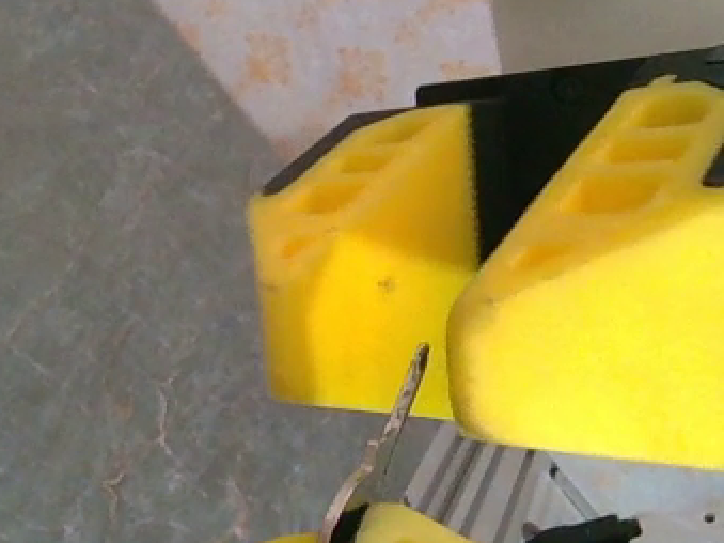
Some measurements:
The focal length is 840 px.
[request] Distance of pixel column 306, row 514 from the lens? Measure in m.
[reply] 0.51m
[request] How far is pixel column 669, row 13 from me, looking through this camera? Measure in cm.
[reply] 16cm
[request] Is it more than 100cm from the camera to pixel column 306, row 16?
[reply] no
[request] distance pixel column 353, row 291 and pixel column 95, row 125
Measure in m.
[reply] 0.52m
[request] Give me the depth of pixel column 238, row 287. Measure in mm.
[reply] 594mm
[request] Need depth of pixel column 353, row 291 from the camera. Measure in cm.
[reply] 11cm
